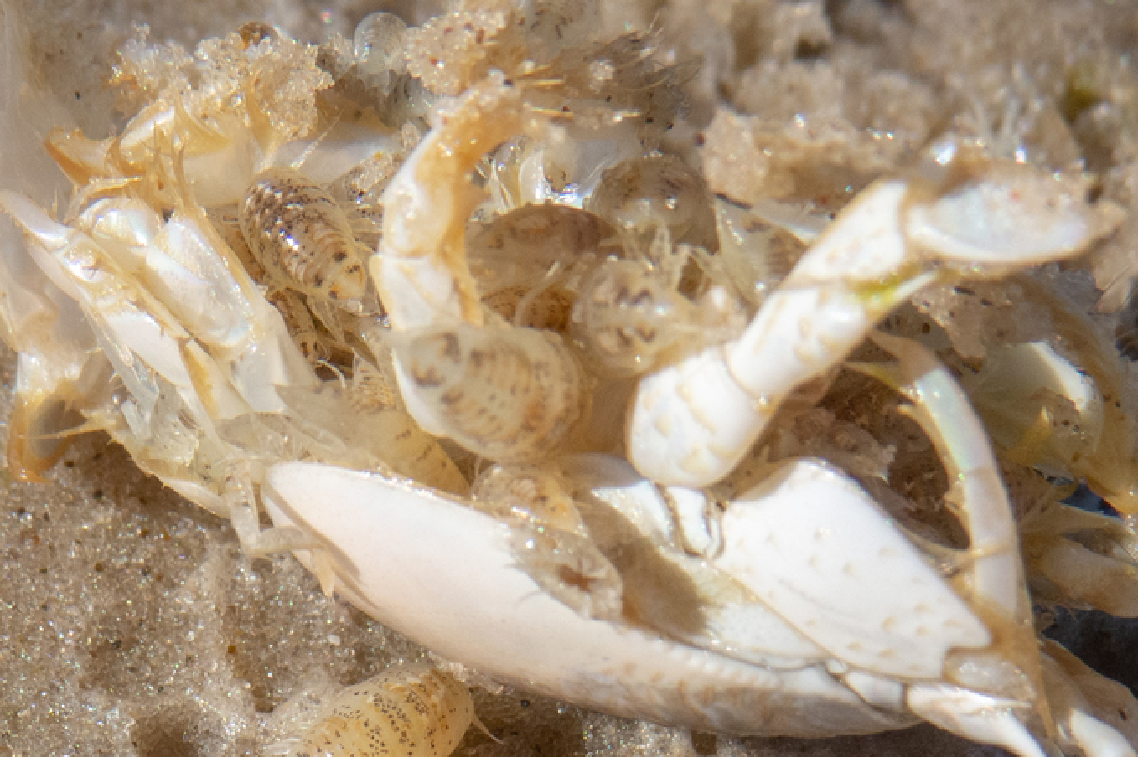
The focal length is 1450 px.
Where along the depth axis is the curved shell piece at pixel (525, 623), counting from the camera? Looks like 0.043 m.
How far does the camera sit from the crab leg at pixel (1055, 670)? It's roughly 0.044 m from the lens.
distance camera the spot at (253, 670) That's 0.053 m.
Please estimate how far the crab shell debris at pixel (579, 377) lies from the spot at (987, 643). That's roughly 0.014 m.
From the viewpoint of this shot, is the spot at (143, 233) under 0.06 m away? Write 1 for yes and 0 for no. 1
